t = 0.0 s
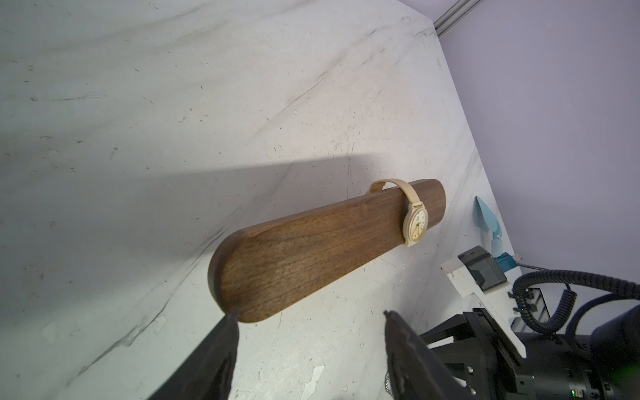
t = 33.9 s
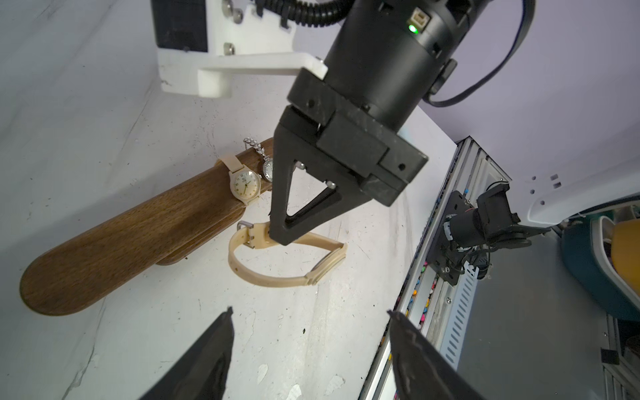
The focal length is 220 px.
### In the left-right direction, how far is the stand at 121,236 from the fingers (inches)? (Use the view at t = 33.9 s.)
Something like 6.4 in left.

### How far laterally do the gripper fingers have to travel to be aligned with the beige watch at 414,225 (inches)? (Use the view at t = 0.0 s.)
Probably 3.6 in right.

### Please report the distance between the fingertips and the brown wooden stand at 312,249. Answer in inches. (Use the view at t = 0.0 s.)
My estimate: 2.2 in.

